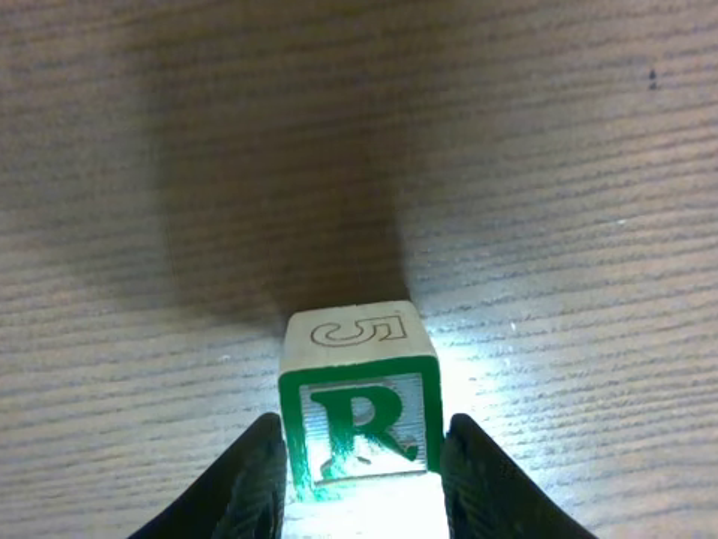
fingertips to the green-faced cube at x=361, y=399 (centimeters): 1.1
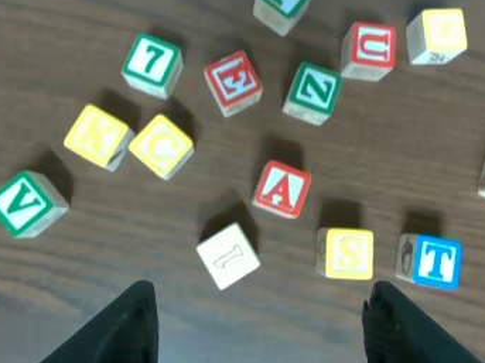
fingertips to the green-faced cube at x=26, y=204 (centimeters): 22.8
